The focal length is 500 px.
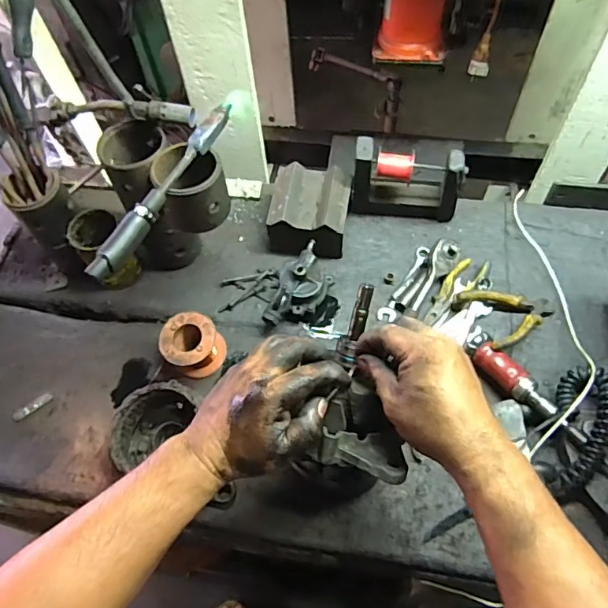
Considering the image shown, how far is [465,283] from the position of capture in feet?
2.573

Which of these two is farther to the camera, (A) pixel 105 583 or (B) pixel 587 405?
(B) pixel 587 405

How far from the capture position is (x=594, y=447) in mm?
598

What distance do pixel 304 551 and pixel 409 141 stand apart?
0.950 m

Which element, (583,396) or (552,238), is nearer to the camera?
(583,396)

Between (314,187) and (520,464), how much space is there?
0.556 m

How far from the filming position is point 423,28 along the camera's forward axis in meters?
0.873

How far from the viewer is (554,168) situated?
0.937 m

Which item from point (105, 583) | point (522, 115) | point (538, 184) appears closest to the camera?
point (105, 583)

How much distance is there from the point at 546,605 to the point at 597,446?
1.100 feet

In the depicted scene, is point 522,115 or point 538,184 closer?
point 538,184

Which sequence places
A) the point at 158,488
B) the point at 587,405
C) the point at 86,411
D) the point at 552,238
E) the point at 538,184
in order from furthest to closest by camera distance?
the point at 538,184 > the point at 552,238 > the point at 86,411 > the point at 587,405 > the point at 158,488

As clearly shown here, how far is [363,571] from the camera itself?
120.5cm

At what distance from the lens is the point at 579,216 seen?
2.789 ft

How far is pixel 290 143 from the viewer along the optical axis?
1363mm

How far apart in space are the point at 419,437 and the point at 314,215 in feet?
1.537

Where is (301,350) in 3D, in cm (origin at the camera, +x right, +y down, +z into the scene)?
(-0.3, 4.3, 45.6)

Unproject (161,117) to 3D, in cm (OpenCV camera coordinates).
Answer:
(-18.7, -24.5, 66.2)

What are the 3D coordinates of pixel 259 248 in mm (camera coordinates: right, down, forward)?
(-75, -94, 851)

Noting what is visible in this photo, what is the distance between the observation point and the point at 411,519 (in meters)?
0.628

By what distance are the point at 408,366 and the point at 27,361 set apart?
626 millimetres

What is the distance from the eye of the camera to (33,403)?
745 millimetres

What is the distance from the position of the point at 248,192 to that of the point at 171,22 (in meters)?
0.294
